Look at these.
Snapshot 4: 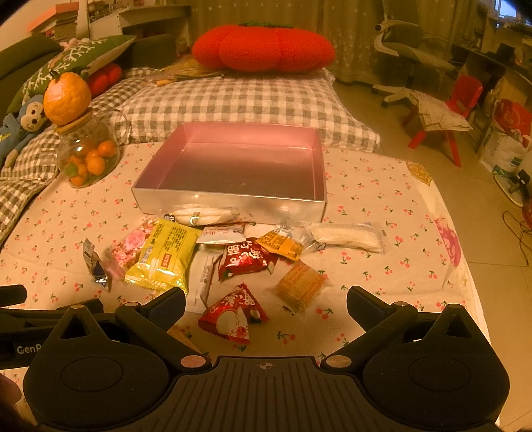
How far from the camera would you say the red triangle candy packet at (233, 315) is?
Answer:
approximately 8.0 inches
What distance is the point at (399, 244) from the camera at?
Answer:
approximately 11.8 inches
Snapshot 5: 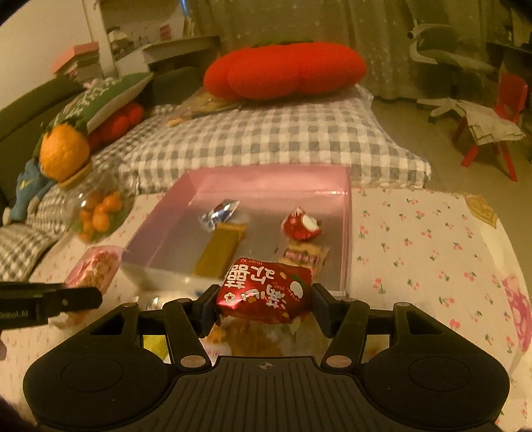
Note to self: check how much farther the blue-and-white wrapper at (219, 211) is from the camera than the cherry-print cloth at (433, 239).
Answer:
approximately 3.1 inches
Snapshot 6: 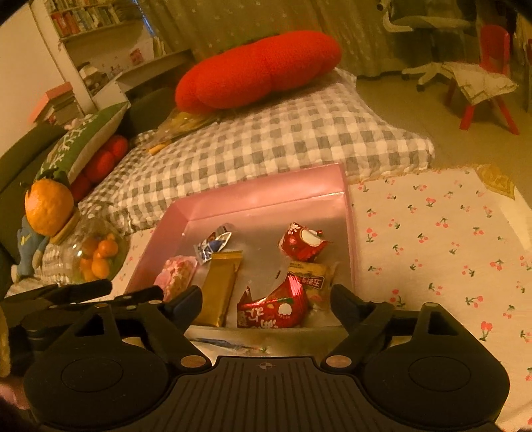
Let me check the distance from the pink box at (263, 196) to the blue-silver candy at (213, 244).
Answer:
approximately 3.7 inches
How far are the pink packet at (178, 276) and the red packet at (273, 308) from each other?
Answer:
approximately 5.4 inches
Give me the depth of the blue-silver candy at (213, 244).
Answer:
approximately 11.9 inches
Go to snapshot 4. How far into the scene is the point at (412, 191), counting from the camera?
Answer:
approximately 14.9 inches
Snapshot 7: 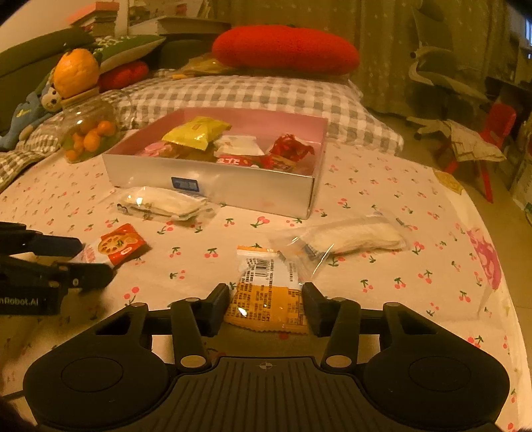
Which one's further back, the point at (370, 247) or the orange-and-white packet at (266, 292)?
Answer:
the point at (370, 247)
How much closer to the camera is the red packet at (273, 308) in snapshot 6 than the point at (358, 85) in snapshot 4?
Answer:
62.7 inches
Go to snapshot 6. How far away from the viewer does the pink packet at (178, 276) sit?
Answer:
approximately 10.8 inches
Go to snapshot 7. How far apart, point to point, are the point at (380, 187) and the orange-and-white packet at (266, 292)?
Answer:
approximately 8.6 inches
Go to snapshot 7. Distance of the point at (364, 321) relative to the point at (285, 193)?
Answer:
approximately 6.0 inches
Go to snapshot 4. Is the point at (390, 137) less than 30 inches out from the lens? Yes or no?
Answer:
no
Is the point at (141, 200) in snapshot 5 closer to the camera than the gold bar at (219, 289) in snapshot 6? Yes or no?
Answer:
no
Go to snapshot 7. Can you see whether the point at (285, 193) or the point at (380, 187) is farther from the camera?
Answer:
the point at (380, 187)
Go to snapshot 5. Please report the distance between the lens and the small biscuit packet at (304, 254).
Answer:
approximately 9.6 inches
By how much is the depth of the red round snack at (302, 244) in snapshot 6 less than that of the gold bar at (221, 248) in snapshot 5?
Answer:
2.7 inches
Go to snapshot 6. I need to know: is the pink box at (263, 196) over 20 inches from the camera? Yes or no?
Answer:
no
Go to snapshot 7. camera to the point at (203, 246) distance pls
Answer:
approximately 8.0 inches
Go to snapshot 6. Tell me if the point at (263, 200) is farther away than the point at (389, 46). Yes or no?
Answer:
no
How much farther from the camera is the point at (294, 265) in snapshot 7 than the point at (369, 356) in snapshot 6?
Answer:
3.6 inches
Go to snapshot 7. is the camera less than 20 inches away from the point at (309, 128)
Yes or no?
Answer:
yes
